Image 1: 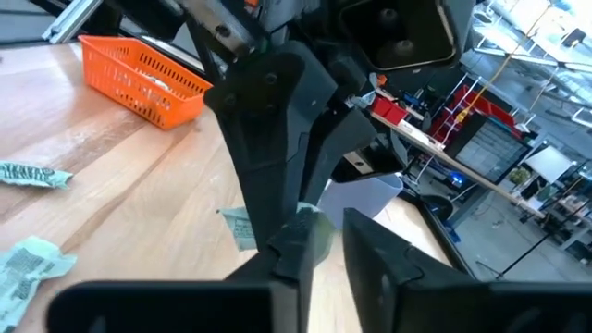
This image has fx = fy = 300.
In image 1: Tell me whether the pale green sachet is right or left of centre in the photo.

left

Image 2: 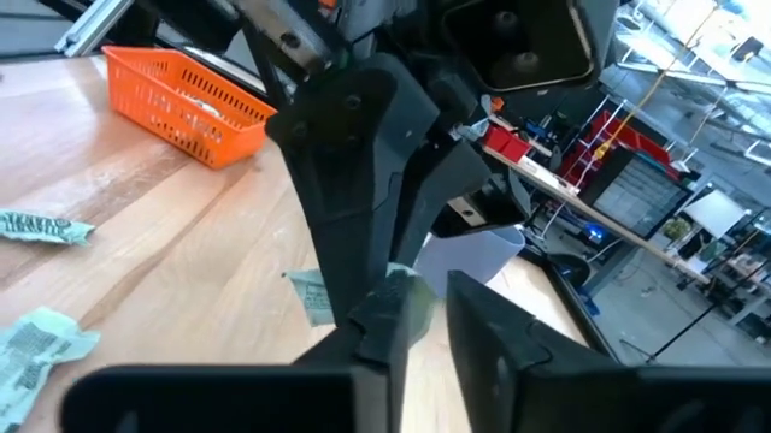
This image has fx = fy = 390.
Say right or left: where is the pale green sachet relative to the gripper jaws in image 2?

left

